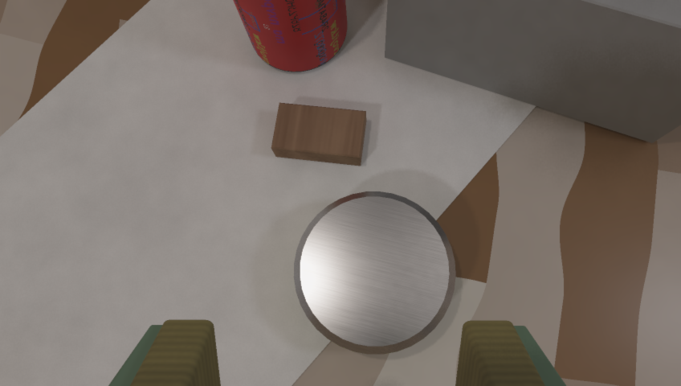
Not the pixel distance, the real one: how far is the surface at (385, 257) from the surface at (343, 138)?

7.9cm

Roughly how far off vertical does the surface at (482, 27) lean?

0 deg

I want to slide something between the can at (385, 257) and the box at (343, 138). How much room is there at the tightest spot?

2.5cm

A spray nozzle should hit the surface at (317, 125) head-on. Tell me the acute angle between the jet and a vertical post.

0 deg

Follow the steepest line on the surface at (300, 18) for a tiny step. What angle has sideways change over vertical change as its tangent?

0 deg

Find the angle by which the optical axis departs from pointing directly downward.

15 deg

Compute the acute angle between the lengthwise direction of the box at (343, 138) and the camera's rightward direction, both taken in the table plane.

8 deg

